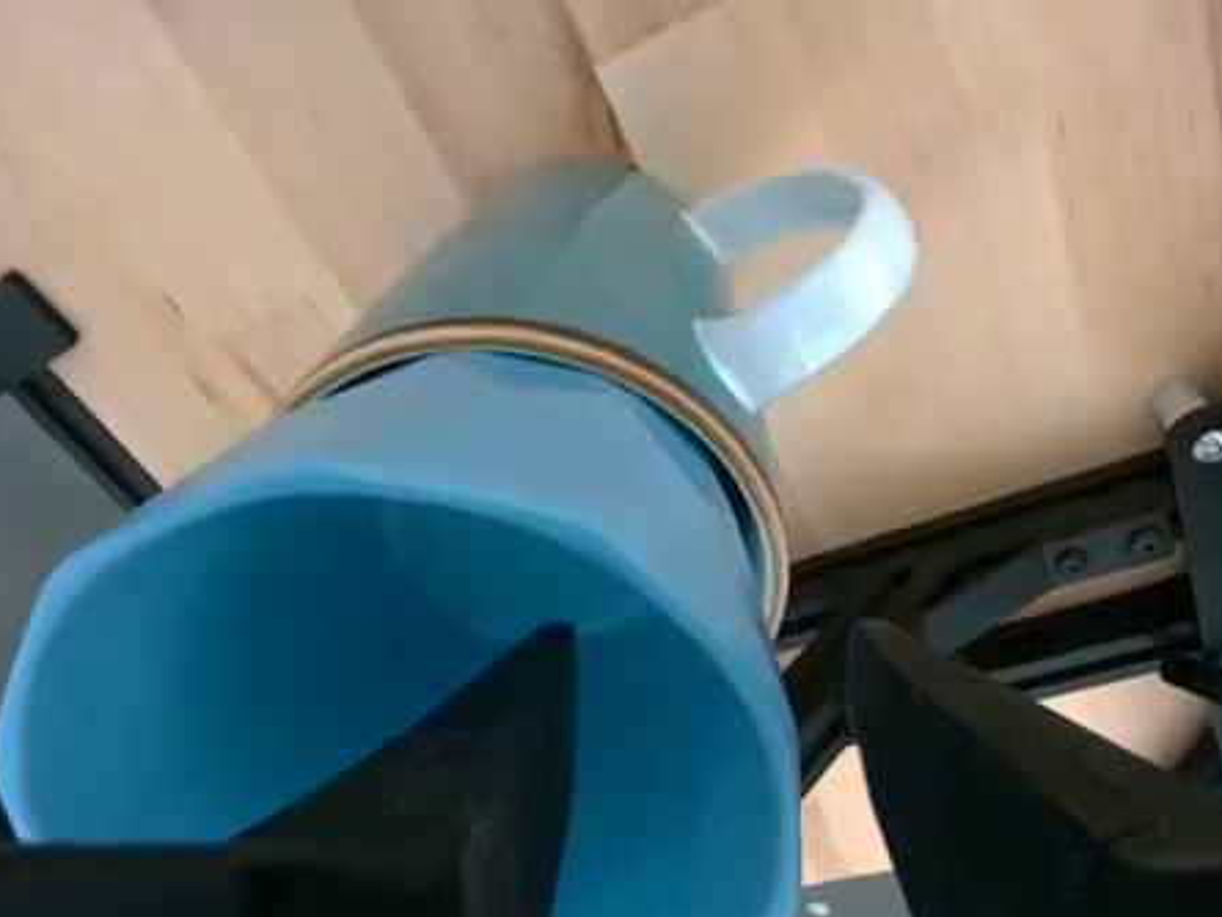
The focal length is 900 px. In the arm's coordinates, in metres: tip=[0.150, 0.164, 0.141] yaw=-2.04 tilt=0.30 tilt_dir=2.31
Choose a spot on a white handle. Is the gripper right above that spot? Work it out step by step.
White handle: pixel (791, 334)
Going straight down, the gripper lands at: (733, 501)
Error right in the image ~ 0.007 m
Error up in the image ~ 0.017 m
Image right, in the arm's axes = (cos(yaw), sin(yaw)) = (cos(-2.04), sin(-2.04)) = (-0.452, -0.892)
Image up, in the arm's axes = (-sin(yaw), cos(yaw)) = (0.892, -0.452)
Move = error right * image right + error up * image up = 0.007 * (-0.452, -0.892) + 0.017 * (0.892, -0.452) = (0.012, -0.014) m
New position = tip + move = (0.150, 0.164) + (0.012, -0.014) = (0.162, 0.150) m
Length of the move = sqrt(0.012**2 + (-0.014)**2) = 0.018 m
Lined up (within 0.02 m)? 0.018 < 0.02, so yes
